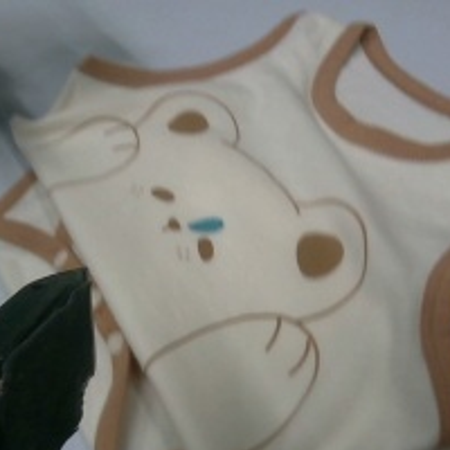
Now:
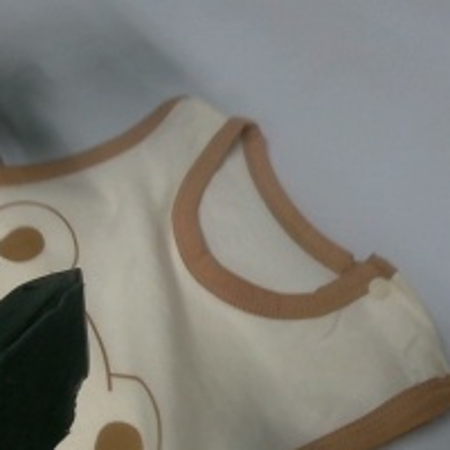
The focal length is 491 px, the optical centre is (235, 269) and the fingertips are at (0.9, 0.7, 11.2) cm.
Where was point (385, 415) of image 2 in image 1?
out of view
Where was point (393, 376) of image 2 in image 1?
out of view
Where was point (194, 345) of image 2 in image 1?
[361, 182]
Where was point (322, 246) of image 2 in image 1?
out of view
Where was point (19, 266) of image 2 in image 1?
[190, 139]
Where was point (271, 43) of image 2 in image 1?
out of view
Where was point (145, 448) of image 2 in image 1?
[345, 245]
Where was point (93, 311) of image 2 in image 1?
[268, 165]
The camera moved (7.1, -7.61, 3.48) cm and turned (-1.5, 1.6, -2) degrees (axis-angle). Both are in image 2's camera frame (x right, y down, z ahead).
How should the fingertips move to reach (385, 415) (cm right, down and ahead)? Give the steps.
In image 1: out of view, so can't triangulate
Depth by eye ≈ 17.3 cm
Right of the camera = (x - centre x) * depth / focal length = (385 - 235) * 17.3 / 491 = 5.3 cm
Down from the camera = (y - centre y) * depth / focal length = (415 - 269) * 17.3 / 491 = 5.1 cm
From the fingertips = (right, down, depth) - fingertips = (5.3, 5.1, 17.3) - (0.9, 0.7, 11.2) = (4.4, 4.4, 6.1) cm
If I closed now, would that point be between the fingertips? no
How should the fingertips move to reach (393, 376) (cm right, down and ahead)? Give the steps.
In image 1: out of view, so can't triangulate
Depth by eye ≈ 18.2 cm
Right of the camera = (x - centre x) * depth / focal length = (393 - 235) * 18.2 / 491 = 5.9 cm
Down from the camera = (y - centre y) * depth / focal length = (376 - 269) * 18.2 / 491 = 4.0 cm
From the fingertips = (right, down, depth) - fingertips = (5.9, 4.0, 18.2) - (0.9, 0.7, 11.2) = (5.0, 3.3, 7.0) cm
If I closed now, would that point be between the fingertips? no
